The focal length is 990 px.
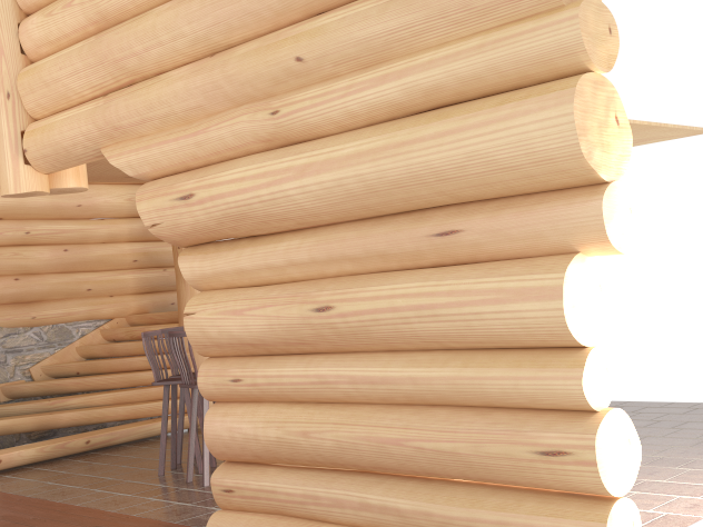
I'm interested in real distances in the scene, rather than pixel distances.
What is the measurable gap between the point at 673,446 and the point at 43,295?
24.6 feet

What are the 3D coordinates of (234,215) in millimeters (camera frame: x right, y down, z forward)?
(-744, -306, 6225)

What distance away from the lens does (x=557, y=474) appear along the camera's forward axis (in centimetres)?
472

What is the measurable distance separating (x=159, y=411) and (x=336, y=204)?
6.68 m

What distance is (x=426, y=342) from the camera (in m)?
5.31

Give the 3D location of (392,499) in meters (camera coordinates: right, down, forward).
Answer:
(0.22, 1.31, 5.47)

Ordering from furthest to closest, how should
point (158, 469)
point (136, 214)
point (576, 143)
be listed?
point (136, 214), point (158, 469), point (576, 143)

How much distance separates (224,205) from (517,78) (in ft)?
7.10

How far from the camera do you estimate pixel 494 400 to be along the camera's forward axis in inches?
197

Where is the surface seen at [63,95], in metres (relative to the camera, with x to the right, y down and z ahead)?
(-2.27, -1.33, 7.71)

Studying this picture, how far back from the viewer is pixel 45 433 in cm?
1192

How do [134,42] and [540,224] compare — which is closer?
[540,224]

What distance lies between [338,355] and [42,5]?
4.27 meters

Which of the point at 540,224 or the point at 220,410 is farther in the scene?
the point at 220,410

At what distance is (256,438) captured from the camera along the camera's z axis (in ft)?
20.2

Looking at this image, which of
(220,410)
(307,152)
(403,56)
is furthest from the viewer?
(220,410)

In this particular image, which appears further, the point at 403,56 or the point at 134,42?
the point at 134,42

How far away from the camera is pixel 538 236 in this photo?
4.86m

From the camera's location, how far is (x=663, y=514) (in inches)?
242

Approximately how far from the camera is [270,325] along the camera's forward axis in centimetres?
603

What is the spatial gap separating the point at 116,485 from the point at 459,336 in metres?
4.64

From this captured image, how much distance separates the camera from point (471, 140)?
4.93 m

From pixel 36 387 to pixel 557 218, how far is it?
8.40 metres
